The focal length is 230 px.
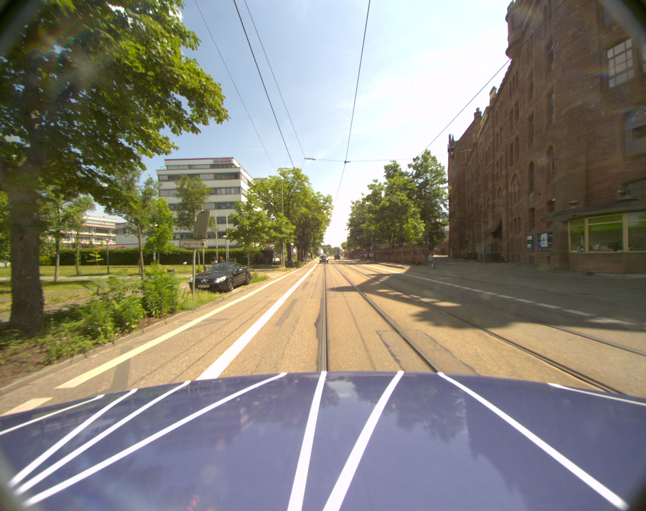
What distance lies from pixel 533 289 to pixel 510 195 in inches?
764

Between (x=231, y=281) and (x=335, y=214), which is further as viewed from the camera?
(x=335, y=214)

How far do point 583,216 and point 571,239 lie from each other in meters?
3.23

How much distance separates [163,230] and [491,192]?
46.5m

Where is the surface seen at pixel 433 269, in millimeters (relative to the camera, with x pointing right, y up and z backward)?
(10438, -1056, -21757)

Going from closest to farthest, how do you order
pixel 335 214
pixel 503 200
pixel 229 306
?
pixel 229 306 → pixel 503 200 → pixel 335 214

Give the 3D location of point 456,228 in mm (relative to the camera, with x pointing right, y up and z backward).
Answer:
(30432, 6688, -52168)

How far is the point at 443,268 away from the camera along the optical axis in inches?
879

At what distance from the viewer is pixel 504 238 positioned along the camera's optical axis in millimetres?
25300

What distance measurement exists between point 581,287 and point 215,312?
1454 cm

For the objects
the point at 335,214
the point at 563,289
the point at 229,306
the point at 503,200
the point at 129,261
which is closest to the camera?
the point at 229,306

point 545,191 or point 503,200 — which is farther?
point 503,200

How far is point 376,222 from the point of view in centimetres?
3810

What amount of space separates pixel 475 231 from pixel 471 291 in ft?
117

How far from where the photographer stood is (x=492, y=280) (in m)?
13.1

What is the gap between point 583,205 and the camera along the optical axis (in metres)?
13.1

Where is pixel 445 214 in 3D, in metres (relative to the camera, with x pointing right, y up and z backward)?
(22.39, 8.00, -42.01)

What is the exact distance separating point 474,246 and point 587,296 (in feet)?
130

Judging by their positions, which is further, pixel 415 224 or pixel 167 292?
pixel 415 224

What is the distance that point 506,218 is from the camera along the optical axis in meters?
24.4

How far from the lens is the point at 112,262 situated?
137 feet

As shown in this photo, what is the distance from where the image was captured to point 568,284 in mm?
10207

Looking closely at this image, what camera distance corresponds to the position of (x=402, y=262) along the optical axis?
28990mm
